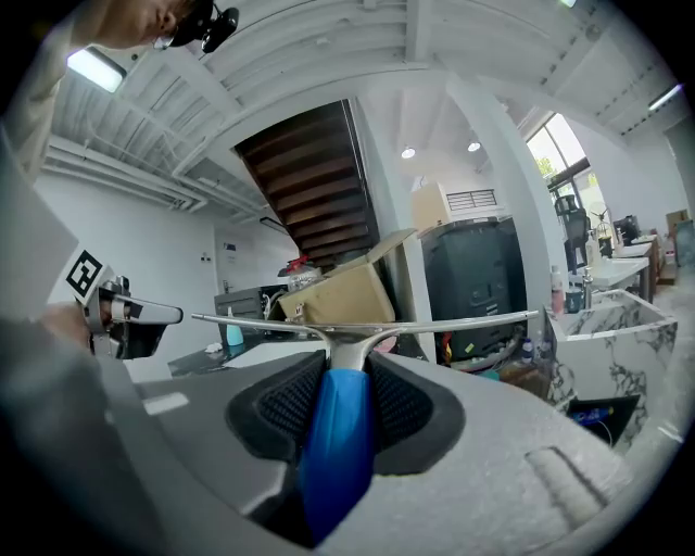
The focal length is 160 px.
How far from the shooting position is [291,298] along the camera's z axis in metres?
0.830

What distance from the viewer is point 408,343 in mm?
492

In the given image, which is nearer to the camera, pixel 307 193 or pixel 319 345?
pixel 319 345

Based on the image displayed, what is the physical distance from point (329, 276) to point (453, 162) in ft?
22.718

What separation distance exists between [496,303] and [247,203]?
10.849 feet

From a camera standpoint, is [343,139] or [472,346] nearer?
[472,346]

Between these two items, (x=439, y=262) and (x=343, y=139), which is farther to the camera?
(x=343, y=139)

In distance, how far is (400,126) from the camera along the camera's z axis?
3.260 metres

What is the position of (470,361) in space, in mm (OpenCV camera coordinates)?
(783, 556, 836)

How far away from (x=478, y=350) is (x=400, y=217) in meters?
0.985

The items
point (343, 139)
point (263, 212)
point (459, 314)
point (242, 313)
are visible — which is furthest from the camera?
point (263, 212)

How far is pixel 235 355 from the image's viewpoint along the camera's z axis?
1.901ft

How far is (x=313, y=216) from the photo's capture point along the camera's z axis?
7.145 feet

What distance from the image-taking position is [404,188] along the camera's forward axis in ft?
3.073

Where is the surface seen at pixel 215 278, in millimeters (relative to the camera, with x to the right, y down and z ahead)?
(-2126, 65, 2204)

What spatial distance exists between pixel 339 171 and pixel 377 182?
0.609m

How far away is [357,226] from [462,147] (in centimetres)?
519.7

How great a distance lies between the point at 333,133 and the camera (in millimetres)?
1421

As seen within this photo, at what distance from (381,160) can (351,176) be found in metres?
1.017

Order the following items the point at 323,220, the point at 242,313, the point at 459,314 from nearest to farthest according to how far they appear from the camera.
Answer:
the point at 459,314 → the point at 242,313 → the point at 323,220

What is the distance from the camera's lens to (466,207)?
16.328 ft

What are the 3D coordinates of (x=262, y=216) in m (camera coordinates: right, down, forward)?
(-1.641, -1.102, 2.818)

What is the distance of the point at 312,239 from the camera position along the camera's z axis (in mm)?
2622
